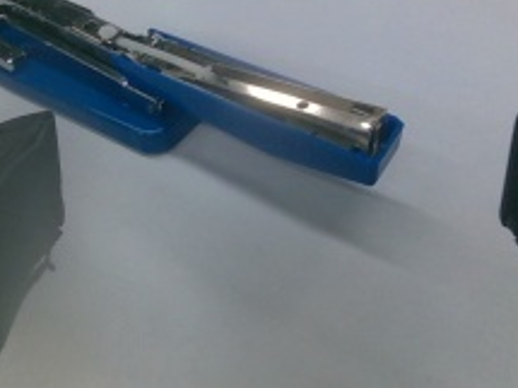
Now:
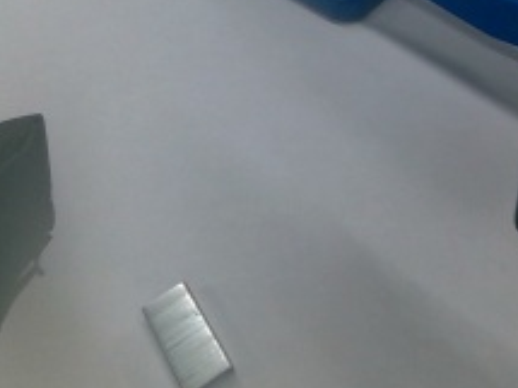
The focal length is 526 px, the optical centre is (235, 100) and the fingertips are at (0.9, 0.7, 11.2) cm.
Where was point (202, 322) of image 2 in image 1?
out of view
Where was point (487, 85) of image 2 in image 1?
[280, 199]
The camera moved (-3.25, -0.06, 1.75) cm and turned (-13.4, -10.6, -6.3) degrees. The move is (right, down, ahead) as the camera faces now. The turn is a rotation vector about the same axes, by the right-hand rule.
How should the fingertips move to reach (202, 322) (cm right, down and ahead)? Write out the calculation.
In image 1: out of view, so can't triangulate
Depth by eye ≈ 13.4 cm
Right of the camera = (x - centre x) × depth / focal length = (202 - 235) × 13.4 / 526 = -0.8 cm
Down from the camera = (y - centre y) × depth / focal length = (322 - 100) × 13.4 / 526 = 5.7 cm
Offset = (right, down, depth) - fingertips = (-0.8, 5.7, 13.4) - (0.9, 0.7, 11.2) = (-1.7, 5.0, 2.2) cm
Is that point where the fingertips would close? no
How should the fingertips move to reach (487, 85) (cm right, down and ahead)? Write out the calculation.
In image 1: (280, 199)
Lens distortion: small
Corrected for the turn = (280, 199) rotated by (13.4, 10.6, 6.3) degrees = (375, 86)
Parallax in x = 375 - 487 = -112 px
Pixels from centre = 375 - 235 = 140 px
Depth = (focal length × move right - pixels from centre × move ahead) / parallax = (526 × (-3.25) - 140 × 1.75) / (-112) = (-1709.5 - 245) / (-112) = -1954.5 / (-112) = 17.5 cm
Right of the camera = (x - centre x) × depth / focal length = (487 - 235) × 17.5 / 526 = 8.4 cm
Down from the camera = (y - centre y) × depth / focal length = (85 - 100) × 17.5 / 526 = -0.5 cm
Offset = (right, down, depth) - fingertips = (8.4, -0.5, 17.5) - (0.9, 0.7, 11.2) = (7.5, -1.2, 6.3) cm
Is that point where the fingertips would close? no
